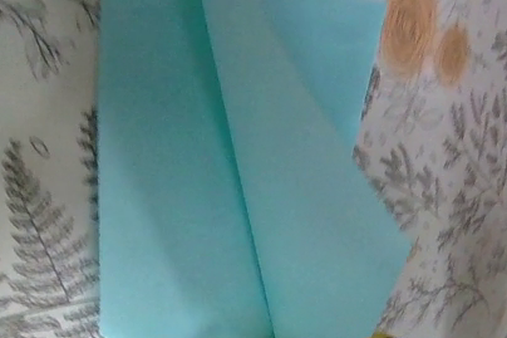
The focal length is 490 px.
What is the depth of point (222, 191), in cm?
15.3
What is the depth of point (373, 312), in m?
0.15
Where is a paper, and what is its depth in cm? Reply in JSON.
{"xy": [249, 239], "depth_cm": 16.5}
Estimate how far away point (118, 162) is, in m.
0.13
